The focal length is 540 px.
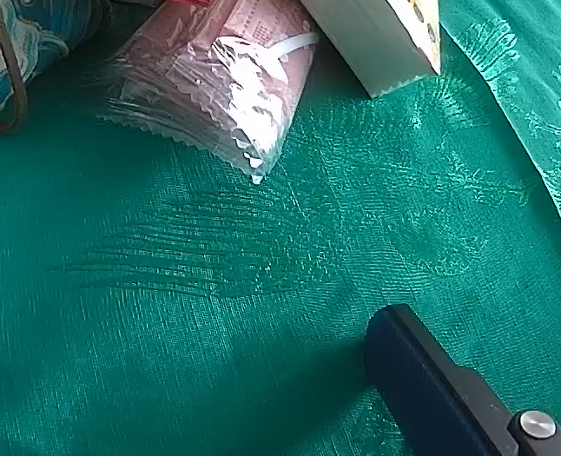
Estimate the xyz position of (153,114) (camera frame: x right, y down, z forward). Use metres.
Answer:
(-0.030, -0.027, 0.123)

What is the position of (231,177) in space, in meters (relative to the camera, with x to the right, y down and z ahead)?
(-0.013, -0.013, 0.138)

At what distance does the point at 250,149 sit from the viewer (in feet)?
0.40

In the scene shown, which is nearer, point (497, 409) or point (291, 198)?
point (497, 409)

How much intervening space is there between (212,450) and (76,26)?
113 mm

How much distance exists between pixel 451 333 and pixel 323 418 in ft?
0.13

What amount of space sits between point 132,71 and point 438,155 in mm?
94

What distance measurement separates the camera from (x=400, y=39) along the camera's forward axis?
0.470ft

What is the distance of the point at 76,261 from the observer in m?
0.12

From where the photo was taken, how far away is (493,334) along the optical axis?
13.4 cm

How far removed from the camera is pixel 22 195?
0.400 ft

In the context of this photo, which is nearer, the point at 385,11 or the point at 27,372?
the point at 27,372

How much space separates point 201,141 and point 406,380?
0.07 meters

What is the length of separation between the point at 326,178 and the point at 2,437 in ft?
0.34

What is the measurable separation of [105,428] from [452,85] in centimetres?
15.0

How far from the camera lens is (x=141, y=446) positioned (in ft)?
0.34

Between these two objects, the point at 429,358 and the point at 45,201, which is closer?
the point at 429,358

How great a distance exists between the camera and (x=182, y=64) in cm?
11.2

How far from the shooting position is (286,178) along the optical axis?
5.61 inches

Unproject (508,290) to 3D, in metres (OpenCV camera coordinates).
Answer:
(0.065, 0.019, 0.141)

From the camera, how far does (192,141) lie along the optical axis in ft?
0.40

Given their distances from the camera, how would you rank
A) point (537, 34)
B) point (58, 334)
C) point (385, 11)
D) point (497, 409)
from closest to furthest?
point (497, 409) < point (58, 334) < point (385, 11) < point (537, 34)

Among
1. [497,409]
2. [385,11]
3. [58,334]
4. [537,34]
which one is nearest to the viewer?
[497,409]
